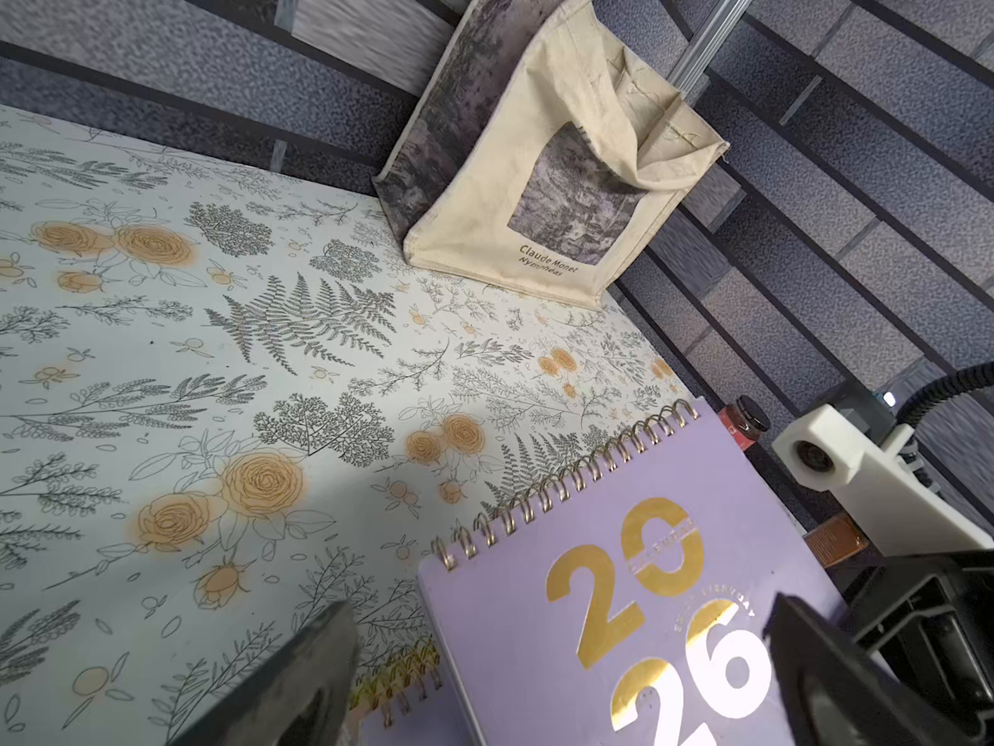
**distance left right from fingers to the spiral binding at (661, 421)? (in inches) Tell me briefly.**
About 1.9 in to the right, I think.

**Report the distance the spiral binding at (661, 421) lies ahead of the fingertips along the gripper's heading. (in inches) Tell me briefly.**
Around 4.2 in to go.

